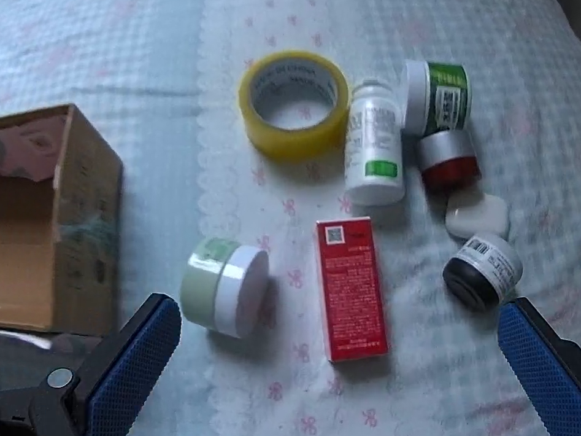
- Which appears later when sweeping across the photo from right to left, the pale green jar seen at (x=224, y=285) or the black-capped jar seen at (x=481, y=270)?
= the pale green jar
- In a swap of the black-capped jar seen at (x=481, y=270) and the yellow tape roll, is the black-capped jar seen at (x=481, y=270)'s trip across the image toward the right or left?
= left
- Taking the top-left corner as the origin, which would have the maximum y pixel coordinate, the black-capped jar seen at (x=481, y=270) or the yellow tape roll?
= the black-capped jar
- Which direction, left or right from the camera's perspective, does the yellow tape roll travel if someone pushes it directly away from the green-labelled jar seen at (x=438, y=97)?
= left
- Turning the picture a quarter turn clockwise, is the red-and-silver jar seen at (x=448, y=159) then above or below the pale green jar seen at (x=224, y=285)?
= below
